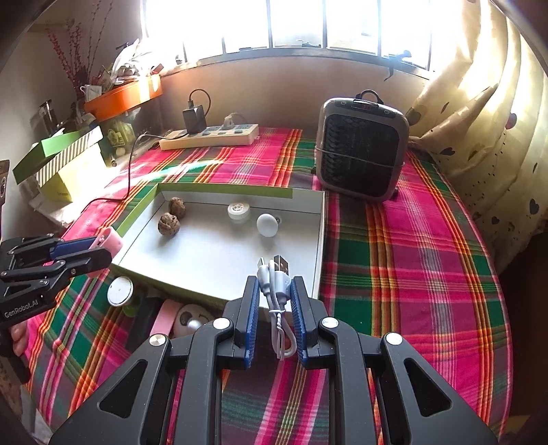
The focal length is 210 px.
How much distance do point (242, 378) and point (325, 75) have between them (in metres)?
0.590

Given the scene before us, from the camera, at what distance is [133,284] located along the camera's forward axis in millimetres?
166

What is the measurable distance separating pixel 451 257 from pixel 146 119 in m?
0.803

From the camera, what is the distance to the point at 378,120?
0.194 m

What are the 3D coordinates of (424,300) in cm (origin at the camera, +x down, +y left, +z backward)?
(7.3, -15.7, -16.7)

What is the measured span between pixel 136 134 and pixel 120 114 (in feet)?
0.303

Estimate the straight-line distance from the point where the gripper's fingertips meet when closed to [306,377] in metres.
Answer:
0.084

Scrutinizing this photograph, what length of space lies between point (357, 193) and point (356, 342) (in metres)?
0.235

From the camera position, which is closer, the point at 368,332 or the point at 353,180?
the point at 368,332

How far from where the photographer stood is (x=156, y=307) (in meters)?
0.159

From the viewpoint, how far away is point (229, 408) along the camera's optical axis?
4.66 inches

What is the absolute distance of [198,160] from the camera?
396 millimetres

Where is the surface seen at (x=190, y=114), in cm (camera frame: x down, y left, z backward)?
(-27.0, 19.2, -41.5)

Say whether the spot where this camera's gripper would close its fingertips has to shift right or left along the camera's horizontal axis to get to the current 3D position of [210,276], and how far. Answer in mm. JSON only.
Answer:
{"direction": "left", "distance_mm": 65}

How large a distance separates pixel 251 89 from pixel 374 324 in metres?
0.590

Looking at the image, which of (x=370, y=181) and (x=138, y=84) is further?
(x=138, y=84)

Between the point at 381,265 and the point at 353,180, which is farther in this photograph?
the point at 353,180

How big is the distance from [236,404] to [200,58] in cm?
74.8

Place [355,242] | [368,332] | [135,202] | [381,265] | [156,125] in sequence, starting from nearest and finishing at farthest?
1. [368,332]
2. [381,265]
3. [355,242]
4. [135,202]
5. [156,125]

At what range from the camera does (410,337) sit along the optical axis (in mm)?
145

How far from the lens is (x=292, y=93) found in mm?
465

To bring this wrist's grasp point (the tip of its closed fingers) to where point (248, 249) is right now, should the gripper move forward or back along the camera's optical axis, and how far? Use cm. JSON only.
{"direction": "forward", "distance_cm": 9.9}

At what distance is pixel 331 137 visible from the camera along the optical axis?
9.31 inches

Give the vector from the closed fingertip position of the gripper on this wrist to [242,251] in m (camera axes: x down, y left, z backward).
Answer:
(-0.014, 0.034, -0.098)

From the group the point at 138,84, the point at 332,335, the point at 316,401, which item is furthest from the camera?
the point at 138,84

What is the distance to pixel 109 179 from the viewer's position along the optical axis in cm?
40.1

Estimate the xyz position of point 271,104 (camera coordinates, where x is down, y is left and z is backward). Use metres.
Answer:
(-0.340, 0.003, -0.503)
